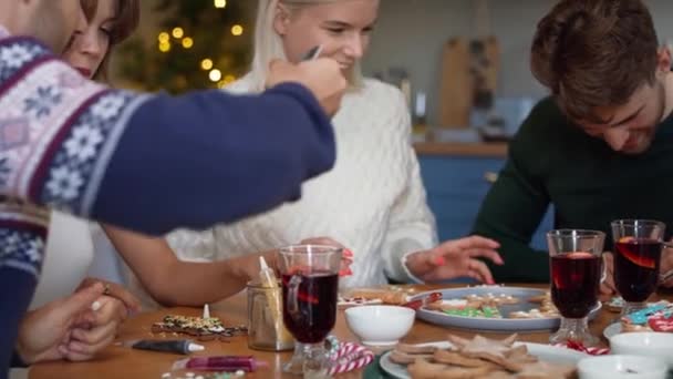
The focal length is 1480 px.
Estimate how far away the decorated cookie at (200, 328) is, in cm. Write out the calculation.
Edge pixels: (152, 325), (247, 331)
Physical span ≈ 13.3 cm
Span in the image = √((247 - 152)² + (331 - 325)²) = 95 px
Distance = focal length · physical span / span in the image = 1480 · 13.3 / 95 = 207.2 cm
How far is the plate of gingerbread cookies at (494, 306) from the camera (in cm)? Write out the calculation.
Edge pixels: (416, 313), (559, 313)
Physical span ≈ 20.7 cm
Span in the image = 559 - 416 = 143 px
Distance = focal length · physical span / span in the image = 1480 · 20.7 / 143 = 214.2 cm
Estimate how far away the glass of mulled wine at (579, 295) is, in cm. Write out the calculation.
Edge pixels: (576, 229), (570, 340)
Physical span ≈ 14.8 cm
Span in the image = √((576 - 570)² + (340 - 229)²) = 111 px
Distance = focal length · physical span / span in the image = 1480 · 14.8 / 111 = 197.3 cm
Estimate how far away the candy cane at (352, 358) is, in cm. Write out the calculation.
Edge pixels: (330, 360), (372, 351)
Physical span ≈ 5.4 cm
Span in the image = √((372 - 330)² + (360 - 351)²) = 43 px
Distance = focal length · physical span / span in the image = 1480 · 5.4 / 43 = 185.9 cm
